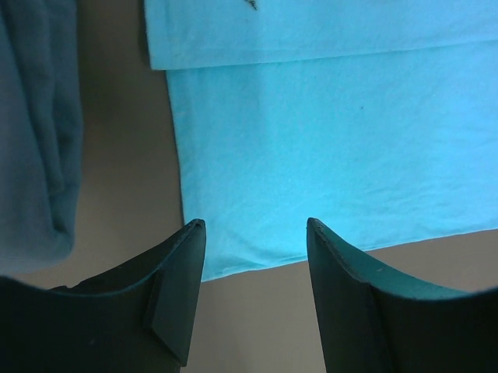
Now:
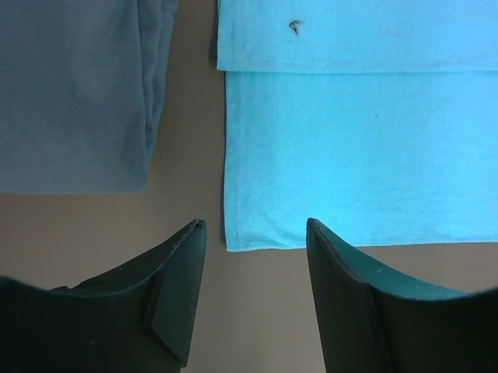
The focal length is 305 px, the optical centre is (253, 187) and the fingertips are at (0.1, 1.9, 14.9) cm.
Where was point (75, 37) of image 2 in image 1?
out of view
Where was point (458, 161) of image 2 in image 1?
[454, 150]
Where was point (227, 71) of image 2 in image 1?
[167, 70]
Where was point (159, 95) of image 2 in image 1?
[73, 117]
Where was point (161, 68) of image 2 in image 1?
[68, 80]
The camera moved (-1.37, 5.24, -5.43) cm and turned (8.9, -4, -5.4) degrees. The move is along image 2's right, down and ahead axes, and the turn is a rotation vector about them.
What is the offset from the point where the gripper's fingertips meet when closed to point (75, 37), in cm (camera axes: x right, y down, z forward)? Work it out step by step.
In image 1: out of view, so can't triangulate
Depth by eye ≈ 17.8 cm
Right of the camera ≈ -10.5 cm
Down from the camera ≈ -8.9 cm
Offset = (right, down, depth) − fingertips = (-10.5, -8.9, 17.8) − (0.1, 1.9, 14.9) = (-10.6, -10.8, 2.9) cm
Between the fingers? no
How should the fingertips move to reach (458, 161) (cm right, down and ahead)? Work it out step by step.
In image 1: (454, 150)
Lens distortion: small
Corrected for the turn = (454, 150) rotated by (-8.9, 4, 5.4) degrees = (486, 218)
Parallax in y = 218 − 161 = 57 px
Pixels from centre = 218 − 187 = 31 px
Depth = (focal length × move down − pixels from centre × move ahead) ÷ parallax = (305 × 5.24 − 31 × (-5.43)) ÷ 57 = (1598.2 − (-168.33)) ÷ 57 = 1766.53 ÷ 57 = 31.0 cm
Right of the camera ≈ 21.2 cm
Down from the camera ≈ -2.7 cm
Offset = (right, down, depth) − fingertips = (21.2, -2.7, 31.0) − (0.1, 1.9, 14.9) = (21.1, -4.6, 16.1) cm
Between the fingers? no
